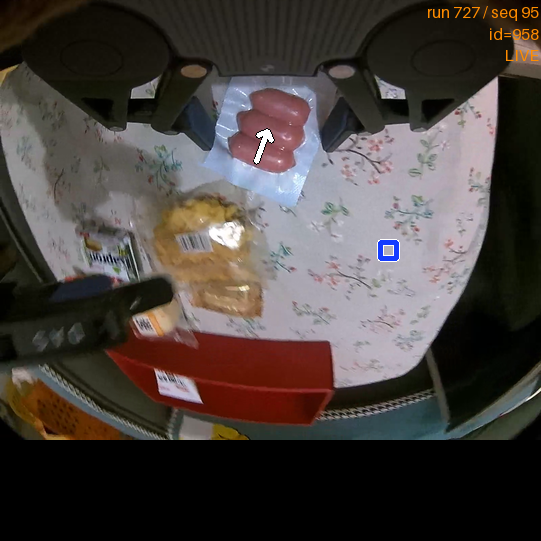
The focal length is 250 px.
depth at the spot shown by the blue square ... 206 millimetres
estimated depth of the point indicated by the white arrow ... 138 millimetres
